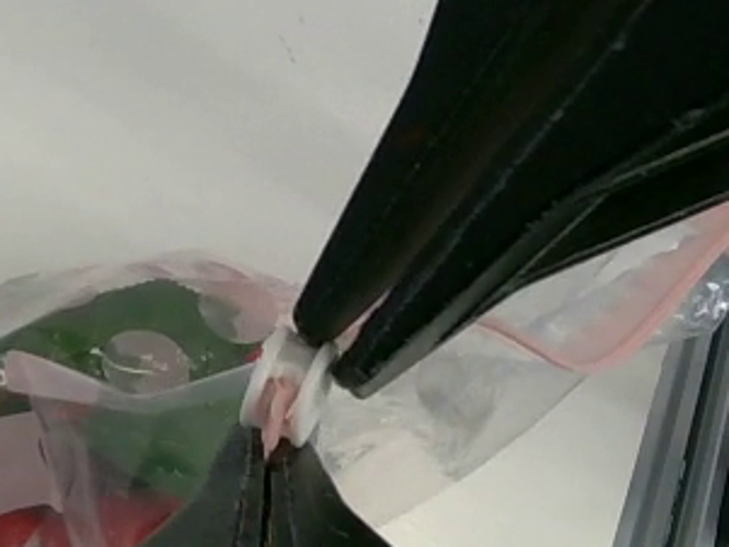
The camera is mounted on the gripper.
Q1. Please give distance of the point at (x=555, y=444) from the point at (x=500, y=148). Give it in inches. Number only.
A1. 16.7

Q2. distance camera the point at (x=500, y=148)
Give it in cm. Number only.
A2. 11.1

